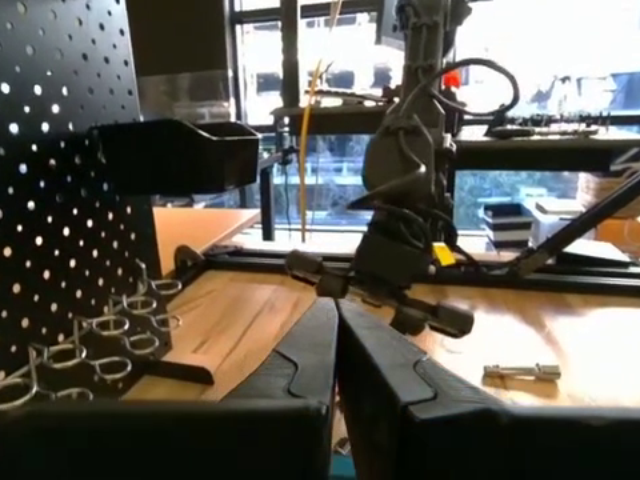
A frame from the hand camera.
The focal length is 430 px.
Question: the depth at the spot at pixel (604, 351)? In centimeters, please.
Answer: 51.4

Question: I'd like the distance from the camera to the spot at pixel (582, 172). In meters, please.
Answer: 0.953

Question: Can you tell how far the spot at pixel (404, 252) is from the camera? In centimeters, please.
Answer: 38.8

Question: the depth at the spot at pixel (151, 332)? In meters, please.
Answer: 0.388

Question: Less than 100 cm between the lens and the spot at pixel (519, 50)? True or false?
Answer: False

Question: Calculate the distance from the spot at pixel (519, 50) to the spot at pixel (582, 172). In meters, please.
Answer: 2.536

